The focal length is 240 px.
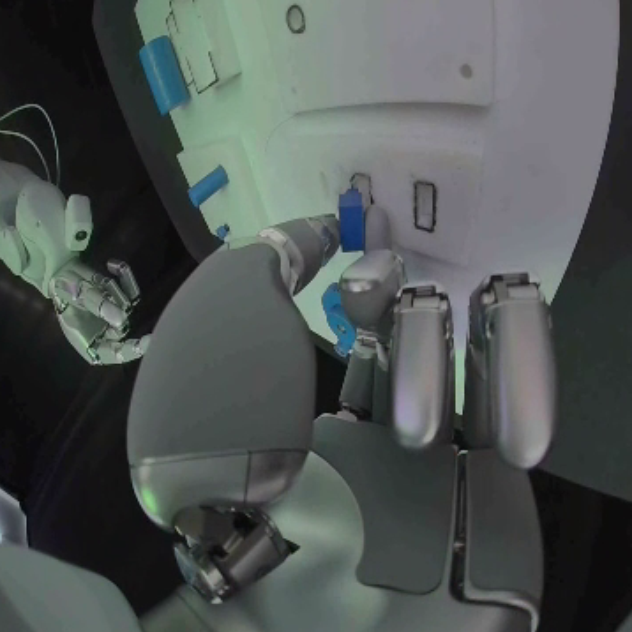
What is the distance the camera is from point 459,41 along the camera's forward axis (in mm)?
53

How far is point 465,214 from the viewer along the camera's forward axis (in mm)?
96

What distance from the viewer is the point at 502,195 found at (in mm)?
82

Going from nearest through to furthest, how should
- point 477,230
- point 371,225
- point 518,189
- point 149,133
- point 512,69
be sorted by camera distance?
point 512,69, point 518,189, point 477,230, point 371,225, point 149,133

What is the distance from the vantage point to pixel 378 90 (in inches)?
3.31

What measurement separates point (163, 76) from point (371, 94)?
0.627ft

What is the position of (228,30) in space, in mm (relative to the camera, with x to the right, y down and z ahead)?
(-61, -147, 108)

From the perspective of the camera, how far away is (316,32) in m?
0.08

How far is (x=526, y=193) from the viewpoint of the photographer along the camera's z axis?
2.91 inches

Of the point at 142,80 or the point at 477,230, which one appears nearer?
the point at 477,230

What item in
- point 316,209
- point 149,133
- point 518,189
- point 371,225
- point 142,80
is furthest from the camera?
point 149,133

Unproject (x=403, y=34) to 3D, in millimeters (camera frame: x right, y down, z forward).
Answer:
(33, -86, 63)

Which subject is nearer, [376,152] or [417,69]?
[417,69]

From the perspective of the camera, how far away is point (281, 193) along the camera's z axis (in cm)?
18.1

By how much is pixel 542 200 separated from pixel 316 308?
23.5 cm

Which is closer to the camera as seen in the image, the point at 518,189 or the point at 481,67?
the point at 481,67

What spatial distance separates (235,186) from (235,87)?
74 millimetres

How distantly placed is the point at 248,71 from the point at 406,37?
0.366ft

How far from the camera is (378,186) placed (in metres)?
0.12

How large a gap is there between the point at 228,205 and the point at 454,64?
22.6 centimetres

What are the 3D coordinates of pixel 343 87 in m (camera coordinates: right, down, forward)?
(0.012, -0.085, 0.093)

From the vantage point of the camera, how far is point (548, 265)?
0.273 ft

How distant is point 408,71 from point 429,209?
5.4 centimetres
